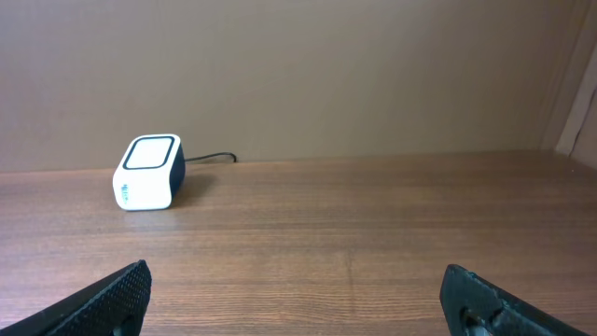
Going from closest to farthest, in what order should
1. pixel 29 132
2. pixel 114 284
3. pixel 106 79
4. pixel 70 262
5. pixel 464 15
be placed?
pixel 114 284 < pixel 70 262 < pixel 464 15 < pixel 106 79 < pixel 29 132

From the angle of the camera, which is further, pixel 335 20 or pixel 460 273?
pixel 335 20

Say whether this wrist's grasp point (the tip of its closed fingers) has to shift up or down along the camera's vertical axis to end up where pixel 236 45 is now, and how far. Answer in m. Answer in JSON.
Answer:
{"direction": "up", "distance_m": 0.252}

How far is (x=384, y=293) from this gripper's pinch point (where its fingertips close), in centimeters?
25.6

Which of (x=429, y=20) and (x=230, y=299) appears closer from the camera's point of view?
(x=230, y=299)

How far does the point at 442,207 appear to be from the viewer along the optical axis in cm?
45.2

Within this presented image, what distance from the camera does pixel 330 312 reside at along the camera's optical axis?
0.972 feet

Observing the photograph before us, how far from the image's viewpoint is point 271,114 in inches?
23.47

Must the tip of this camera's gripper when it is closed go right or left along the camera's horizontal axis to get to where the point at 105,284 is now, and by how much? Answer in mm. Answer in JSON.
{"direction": "left", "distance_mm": 47}

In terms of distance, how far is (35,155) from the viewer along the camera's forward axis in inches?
24.95

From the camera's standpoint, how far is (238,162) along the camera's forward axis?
0.639 m

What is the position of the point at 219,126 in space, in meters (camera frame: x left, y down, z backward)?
(0.153, -0.081, -0.607)

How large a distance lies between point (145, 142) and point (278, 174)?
0.792 ft

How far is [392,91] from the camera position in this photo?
1.890 feet

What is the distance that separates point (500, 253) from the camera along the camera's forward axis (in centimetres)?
35.9

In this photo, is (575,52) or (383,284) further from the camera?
(575,52)

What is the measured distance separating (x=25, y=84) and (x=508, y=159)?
945 millimetres

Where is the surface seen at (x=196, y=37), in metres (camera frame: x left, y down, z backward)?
(0.176, -0.229, -0.534)

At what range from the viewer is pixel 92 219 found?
1.523 feet

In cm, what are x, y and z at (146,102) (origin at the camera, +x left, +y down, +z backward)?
(28.9, -12.6, -58.6)

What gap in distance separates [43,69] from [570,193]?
93.1 cm

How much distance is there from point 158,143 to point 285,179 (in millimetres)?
231

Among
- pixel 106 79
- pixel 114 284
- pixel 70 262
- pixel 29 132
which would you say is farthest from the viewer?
pixel 29 132

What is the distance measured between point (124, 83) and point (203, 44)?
174mm

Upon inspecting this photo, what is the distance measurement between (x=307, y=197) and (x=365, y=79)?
25.1 cm

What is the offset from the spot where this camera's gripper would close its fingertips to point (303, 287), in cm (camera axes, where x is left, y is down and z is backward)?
(-0.9, 9.5, -23.0)

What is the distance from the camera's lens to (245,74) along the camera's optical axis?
1.845 ft
